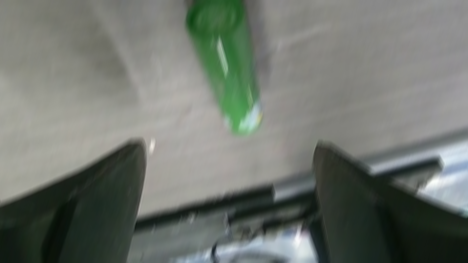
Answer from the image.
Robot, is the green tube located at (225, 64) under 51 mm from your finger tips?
Yep

